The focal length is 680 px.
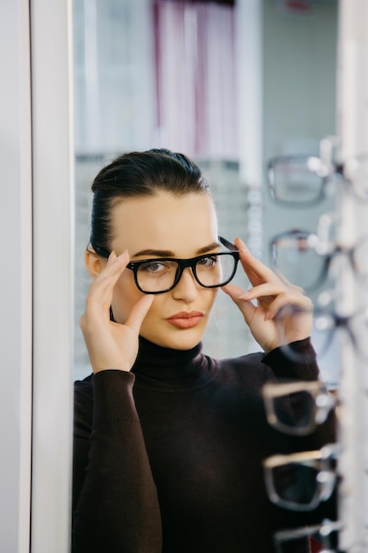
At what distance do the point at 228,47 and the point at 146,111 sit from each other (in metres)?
0.53

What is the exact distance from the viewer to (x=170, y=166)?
824mm

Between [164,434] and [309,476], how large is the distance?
0.18 metres

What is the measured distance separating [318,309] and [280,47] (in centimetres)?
263

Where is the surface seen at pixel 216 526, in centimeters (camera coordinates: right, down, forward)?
(4, 29, 79)

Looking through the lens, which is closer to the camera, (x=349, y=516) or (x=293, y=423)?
(x=349, y=516)

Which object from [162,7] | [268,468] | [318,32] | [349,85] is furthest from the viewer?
[162,7]

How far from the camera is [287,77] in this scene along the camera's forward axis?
3.03m

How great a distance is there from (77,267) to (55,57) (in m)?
0.26

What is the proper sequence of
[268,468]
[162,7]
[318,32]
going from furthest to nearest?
[162,7]
[318,32]
[268,468]

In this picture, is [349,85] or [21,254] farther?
[21,254]

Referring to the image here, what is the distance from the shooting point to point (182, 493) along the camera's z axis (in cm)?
79

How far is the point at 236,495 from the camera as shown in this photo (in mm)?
809

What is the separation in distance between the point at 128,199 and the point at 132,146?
2.73 metres

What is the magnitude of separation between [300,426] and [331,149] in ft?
1.11

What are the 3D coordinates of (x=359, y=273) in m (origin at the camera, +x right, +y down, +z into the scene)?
(0.16, 0.00, 0.61)

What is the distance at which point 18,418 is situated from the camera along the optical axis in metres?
0.83

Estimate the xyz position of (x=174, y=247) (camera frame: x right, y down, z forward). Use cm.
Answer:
(-1, -3, 79)

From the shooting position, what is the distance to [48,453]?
2.71ft

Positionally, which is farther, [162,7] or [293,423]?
[162,7]

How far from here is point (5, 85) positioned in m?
0.80

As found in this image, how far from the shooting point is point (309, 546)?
2.72 ft

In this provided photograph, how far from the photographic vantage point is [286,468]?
0.80 metres
